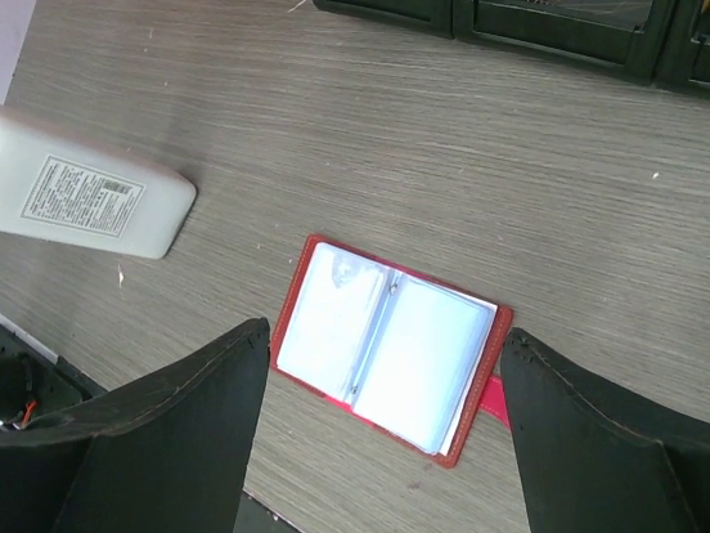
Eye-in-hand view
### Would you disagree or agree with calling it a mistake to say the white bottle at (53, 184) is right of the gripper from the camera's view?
agree

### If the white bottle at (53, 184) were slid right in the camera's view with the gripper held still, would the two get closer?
yes

